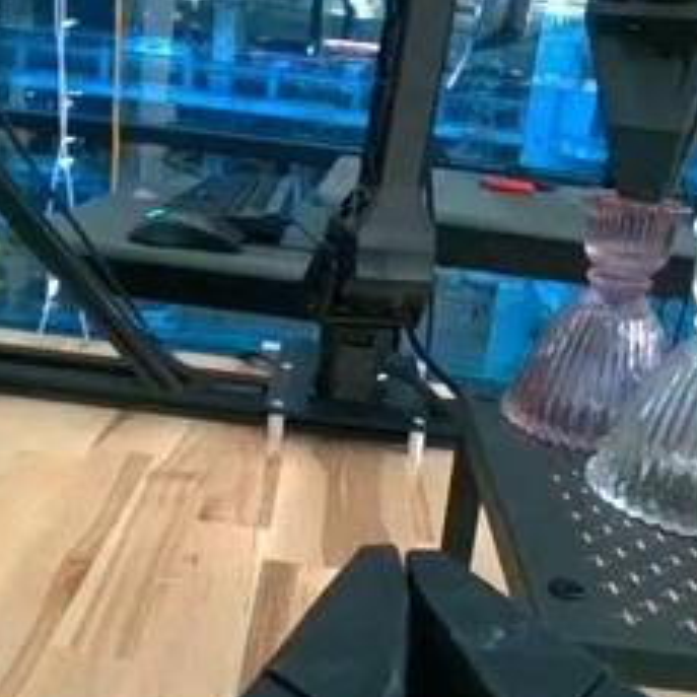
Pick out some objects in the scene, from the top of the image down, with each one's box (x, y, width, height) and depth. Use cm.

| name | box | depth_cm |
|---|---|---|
| clear glass vase | [502, 192, 186, 258] | 36.7 |
| black computer mouse | [128, 210, 115, 43] | 104.3 |

